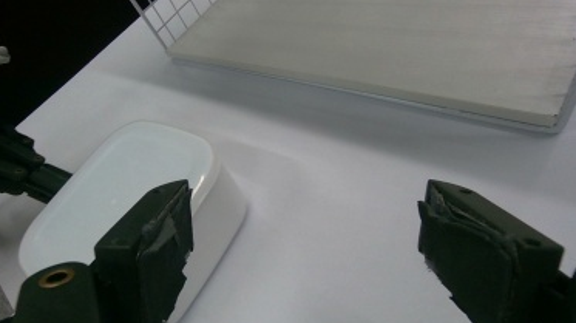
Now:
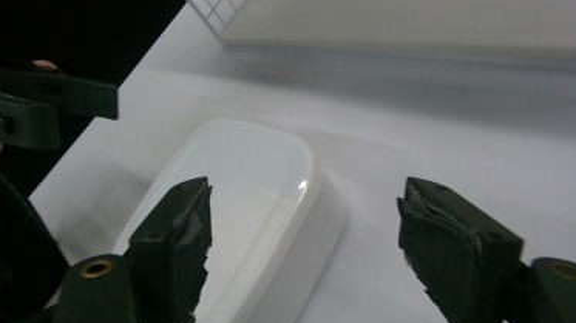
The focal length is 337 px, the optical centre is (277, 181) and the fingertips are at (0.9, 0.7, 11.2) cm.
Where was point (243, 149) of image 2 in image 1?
[161, 148]
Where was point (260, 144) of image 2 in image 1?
[176, 144]
